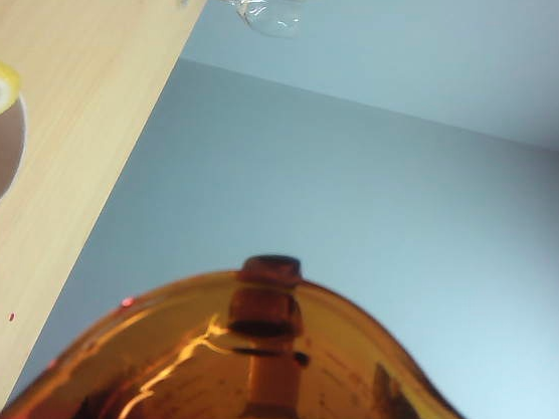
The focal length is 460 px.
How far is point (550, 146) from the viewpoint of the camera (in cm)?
241.1

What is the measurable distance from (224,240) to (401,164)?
3.218 feet

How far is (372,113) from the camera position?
2430mm

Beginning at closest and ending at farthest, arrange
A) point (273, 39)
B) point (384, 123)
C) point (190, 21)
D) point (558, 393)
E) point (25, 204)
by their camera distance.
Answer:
point (25, 204), point (190, 21), point (558, 393), point (273, 39), point (384, 123)

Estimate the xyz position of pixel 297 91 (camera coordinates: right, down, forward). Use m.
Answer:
(0.095, -0.633, 2.442)

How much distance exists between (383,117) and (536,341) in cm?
128.4

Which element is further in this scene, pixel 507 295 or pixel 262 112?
pixel 262 112

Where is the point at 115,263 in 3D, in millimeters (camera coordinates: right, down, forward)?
(-628, 207, 1790)

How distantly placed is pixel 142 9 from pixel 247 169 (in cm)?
148.6

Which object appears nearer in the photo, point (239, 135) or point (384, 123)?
point (239, 135)

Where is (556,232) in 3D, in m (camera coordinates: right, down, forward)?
(1.326, 0.111, 2.151)

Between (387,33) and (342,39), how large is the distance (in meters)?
0.211

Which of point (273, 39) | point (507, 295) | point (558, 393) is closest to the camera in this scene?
point (558, 393)

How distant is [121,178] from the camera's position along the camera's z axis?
2002 millimetres

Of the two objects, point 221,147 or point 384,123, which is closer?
point 221,147

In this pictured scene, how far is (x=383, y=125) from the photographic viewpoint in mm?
2396

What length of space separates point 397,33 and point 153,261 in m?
1.452

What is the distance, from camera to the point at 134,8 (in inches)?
23.72

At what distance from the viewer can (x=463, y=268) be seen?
1.989 metres

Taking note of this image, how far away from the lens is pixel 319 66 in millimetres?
2291

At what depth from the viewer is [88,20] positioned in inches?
19.63

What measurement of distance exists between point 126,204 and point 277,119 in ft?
2.809

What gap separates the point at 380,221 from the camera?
206.2 cm
